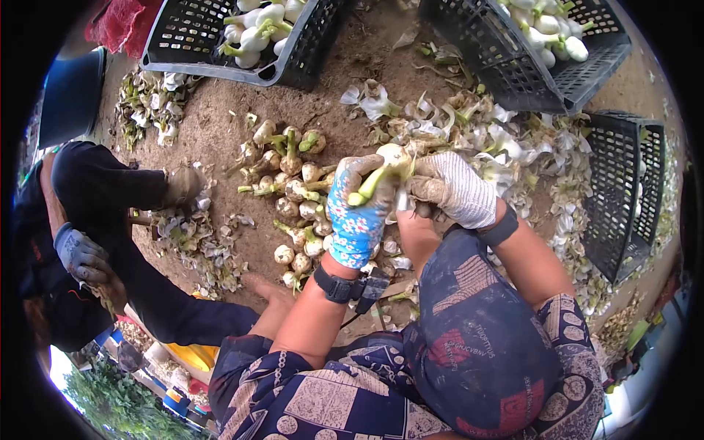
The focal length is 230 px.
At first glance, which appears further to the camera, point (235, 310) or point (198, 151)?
point (235, 310)

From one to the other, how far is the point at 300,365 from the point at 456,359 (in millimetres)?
196

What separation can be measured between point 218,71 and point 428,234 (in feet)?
1.485

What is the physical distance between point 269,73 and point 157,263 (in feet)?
3.381

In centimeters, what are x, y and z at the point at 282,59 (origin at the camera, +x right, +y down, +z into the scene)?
(-8.5, -19.0, 20.2)

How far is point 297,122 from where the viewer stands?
442 mm

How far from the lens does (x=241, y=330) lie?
654mm

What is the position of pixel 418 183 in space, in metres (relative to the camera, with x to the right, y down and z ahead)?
(0.065, -0.040, 0.226)

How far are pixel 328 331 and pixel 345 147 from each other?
0.358m

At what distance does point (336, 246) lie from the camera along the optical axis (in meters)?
0.276

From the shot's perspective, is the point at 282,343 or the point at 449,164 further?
the point at 282,343

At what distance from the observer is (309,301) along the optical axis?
284 millimetres

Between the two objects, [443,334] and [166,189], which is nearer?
[443,334]

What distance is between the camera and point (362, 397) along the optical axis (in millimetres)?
174

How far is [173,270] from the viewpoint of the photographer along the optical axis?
73.1 centimetres

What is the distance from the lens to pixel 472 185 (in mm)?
213

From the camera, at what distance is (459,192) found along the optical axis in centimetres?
21.1

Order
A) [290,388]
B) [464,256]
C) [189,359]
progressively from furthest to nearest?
[189,359] > [464,256] > [290,388]

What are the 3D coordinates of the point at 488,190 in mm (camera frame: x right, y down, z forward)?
(150, -36, 221)

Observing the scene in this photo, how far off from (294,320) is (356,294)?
0.314ft

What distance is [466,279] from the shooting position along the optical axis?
210mm

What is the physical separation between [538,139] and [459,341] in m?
0.484

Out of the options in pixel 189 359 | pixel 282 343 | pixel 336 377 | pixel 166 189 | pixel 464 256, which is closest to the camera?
pixel 336 377
